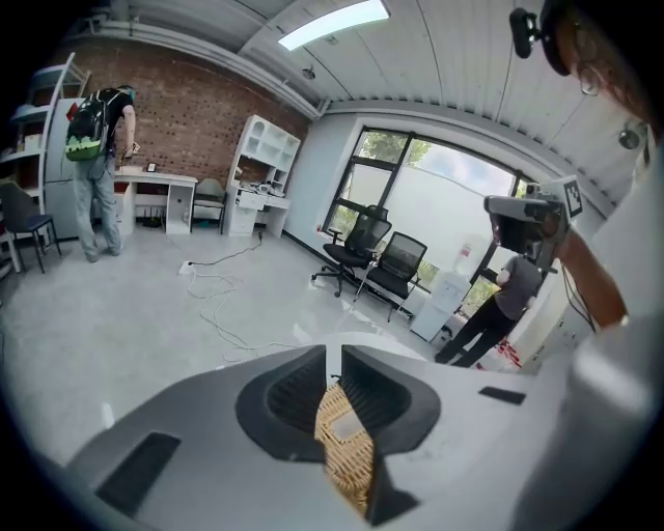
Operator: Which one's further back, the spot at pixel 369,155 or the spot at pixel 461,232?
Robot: The spot at pixel 369,155.
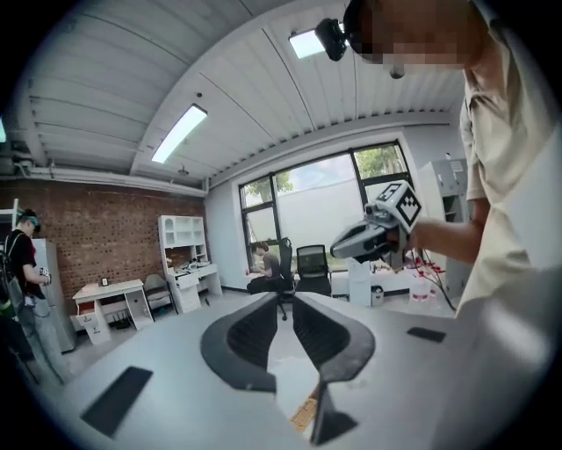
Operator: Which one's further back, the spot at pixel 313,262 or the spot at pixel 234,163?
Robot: The spot at pixel 234,163.
